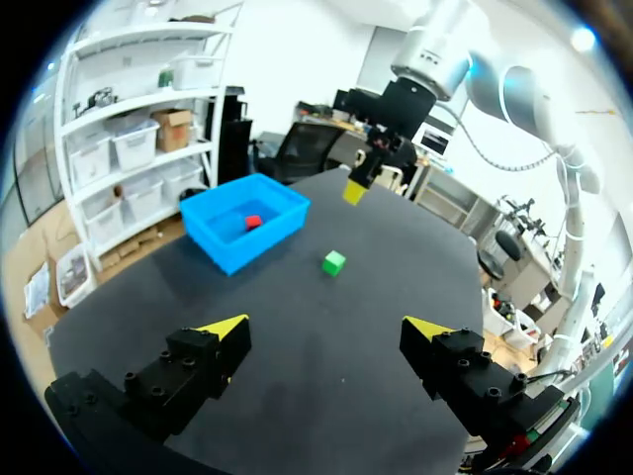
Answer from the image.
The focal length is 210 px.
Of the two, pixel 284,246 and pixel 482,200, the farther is pixel 482,200.
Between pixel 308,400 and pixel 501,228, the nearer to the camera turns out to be pixel 308,400.
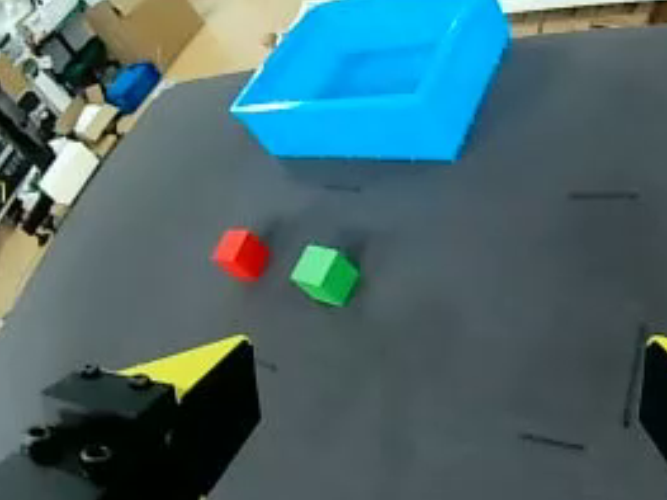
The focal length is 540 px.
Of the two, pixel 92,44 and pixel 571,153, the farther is pixel 92,44.
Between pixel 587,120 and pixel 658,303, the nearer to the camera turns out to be pixel 658,303.
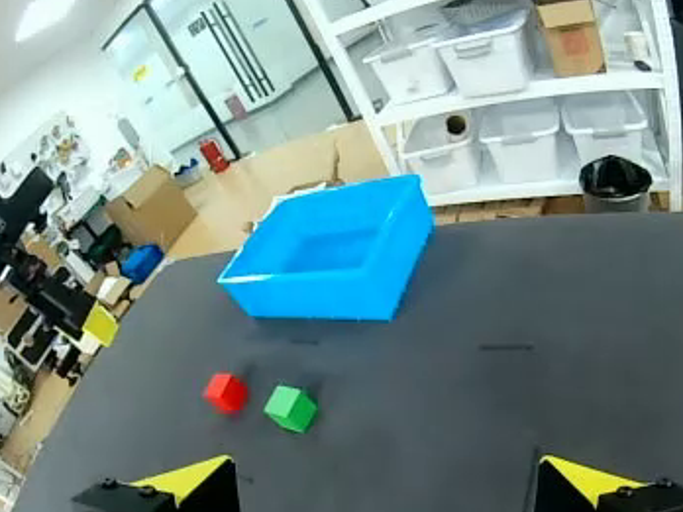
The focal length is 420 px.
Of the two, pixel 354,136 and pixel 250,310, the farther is pixel 354,136.
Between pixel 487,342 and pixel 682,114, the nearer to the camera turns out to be pixel 487,342.
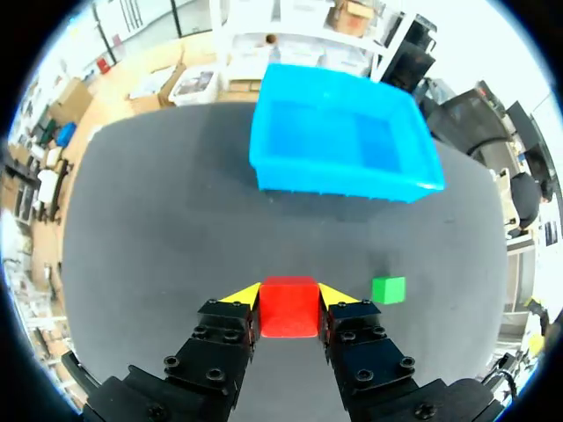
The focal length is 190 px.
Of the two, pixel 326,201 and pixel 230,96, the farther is pixel 230,96.
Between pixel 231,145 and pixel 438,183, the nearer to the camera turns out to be pixel 438,183.
